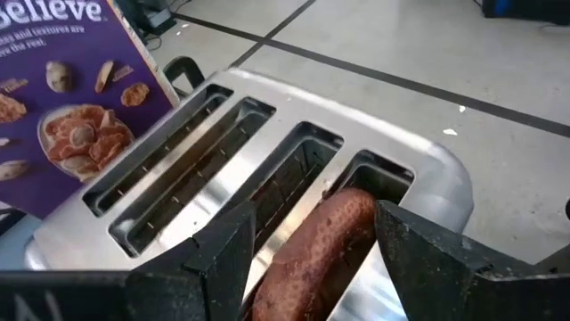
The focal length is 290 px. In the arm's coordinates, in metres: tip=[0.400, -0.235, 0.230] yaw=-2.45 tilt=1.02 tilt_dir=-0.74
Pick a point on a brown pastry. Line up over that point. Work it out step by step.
Brown pastry: at (321, 241)
Going straight down, the gripper lands at: (324, 245)
Gap right in the image ≈ -0.002 m
Gap up in the image ≈ 0.003 m
Image right, in the arm's axes = (cos(yaw), sin(yaw)) = (cos(-2.45), sin(-2.45)) = (-0.770, -0.638)
Image up, in the arm's axes = (-sin(yaw), cos(yaw)) = (0.638, -0.770)
Move = gap right * image right + gap up * image up = -0.002 * (-0.770, -0.638) + 0.003 * (0.638, -0.770) = (0.003, -0.001) m
Target = tip + move = (0.400, -0.235) + (0.003, -0.001) = (0.403, -0.236) m
Distance to move = sqrt(0.003^2 + (-0.001)^2) = 0.003 m
Lined up to begin with (within 0.02 m)? 0.003 < 0.02, so yes
